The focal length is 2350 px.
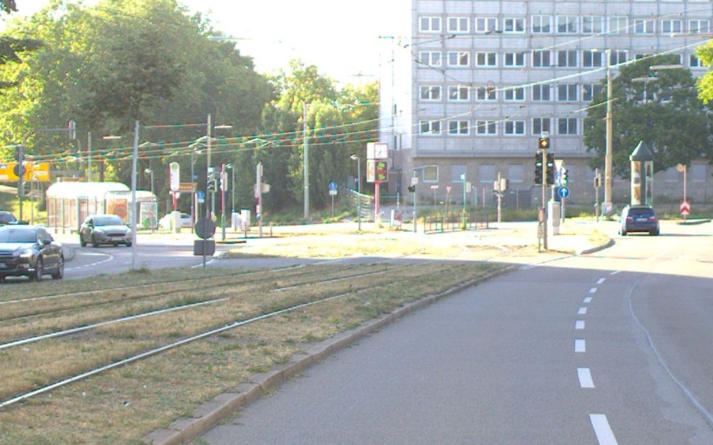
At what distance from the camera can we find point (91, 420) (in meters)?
15.5

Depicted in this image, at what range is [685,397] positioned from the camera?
20457 mm

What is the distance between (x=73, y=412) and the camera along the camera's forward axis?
16.0 meters

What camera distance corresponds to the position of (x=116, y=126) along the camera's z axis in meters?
57.5

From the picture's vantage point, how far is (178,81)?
56.9 m

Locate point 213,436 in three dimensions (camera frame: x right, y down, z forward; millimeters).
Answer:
(-958, 1423, 15767)

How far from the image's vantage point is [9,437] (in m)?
14.2

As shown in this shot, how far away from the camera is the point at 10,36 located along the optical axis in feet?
137

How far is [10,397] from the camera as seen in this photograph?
16.9m

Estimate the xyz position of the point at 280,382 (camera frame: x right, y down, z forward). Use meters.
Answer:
(-0.64, 1.34, 19.81)

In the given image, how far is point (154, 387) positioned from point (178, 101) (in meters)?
39.9

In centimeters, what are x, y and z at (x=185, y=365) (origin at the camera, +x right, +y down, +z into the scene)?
(-153, 127, 2107)

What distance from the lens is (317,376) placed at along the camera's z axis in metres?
22.0
